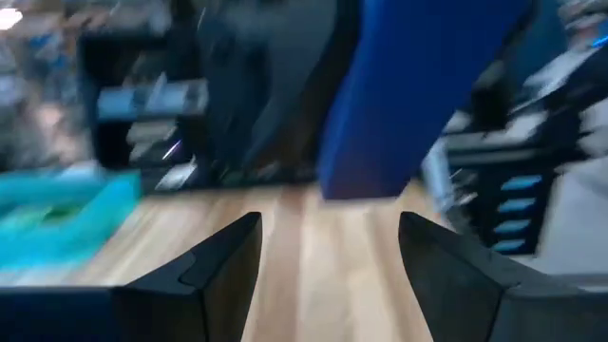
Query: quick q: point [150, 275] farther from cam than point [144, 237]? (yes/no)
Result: No.
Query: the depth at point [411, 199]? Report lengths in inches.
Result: Around 17.9 in.
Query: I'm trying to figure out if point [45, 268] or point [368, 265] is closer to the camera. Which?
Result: Pretty sure it's point [368, 265].
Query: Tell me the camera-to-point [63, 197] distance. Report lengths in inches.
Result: Somewhere near 21.8 in.
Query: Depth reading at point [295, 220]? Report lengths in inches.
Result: The depth is 17.2 in.
